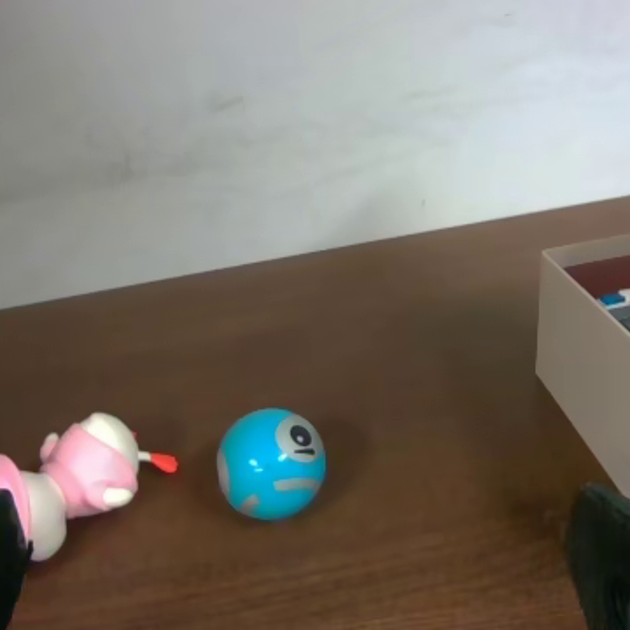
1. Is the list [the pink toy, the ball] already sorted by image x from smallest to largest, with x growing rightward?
yes
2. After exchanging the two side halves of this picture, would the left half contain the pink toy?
no
